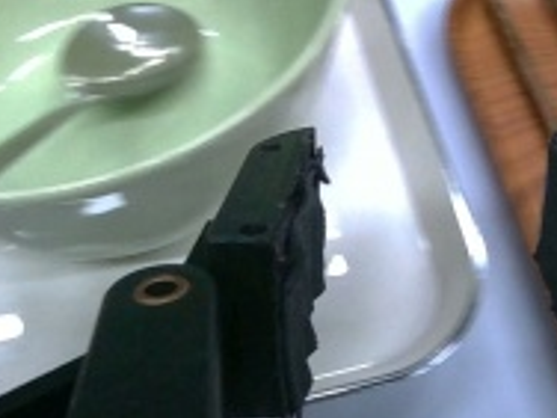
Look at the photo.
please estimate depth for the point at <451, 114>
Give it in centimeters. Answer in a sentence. Along the camera's viewing axis, the point at <451, 114> is 19.4 cm out.
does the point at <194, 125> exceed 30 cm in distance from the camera No.
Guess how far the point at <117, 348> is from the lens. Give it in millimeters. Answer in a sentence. The camera sees the point at <117, 348> at a depth of 66 mm.
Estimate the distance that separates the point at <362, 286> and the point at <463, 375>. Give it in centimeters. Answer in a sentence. The actual distance between the point at <362, 286> and the point at <463, 375> is close to 3.4 cm.
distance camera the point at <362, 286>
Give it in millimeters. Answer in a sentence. The estimated depth of the point at <362, 286> from the camera is 169 mm.
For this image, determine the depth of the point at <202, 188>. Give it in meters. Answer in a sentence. From the viewpoint of this photo, the point at <202, 188> is 0.128 m away.
